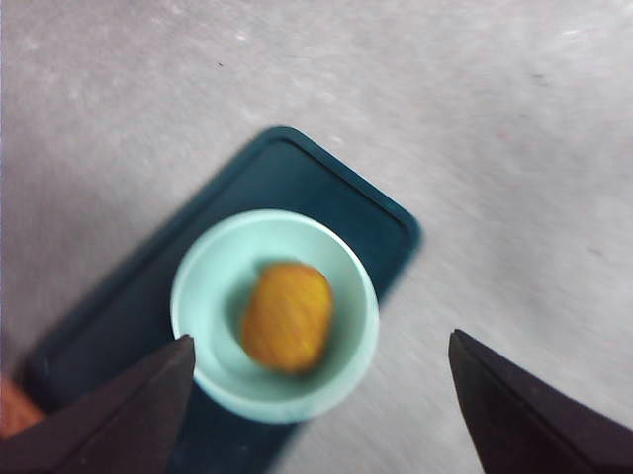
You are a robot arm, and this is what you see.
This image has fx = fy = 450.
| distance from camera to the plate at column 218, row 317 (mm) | 317 |
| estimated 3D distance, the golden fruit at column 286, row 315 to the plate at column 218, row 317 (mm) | 58 |
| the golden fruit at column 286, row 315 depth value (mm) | 288 |
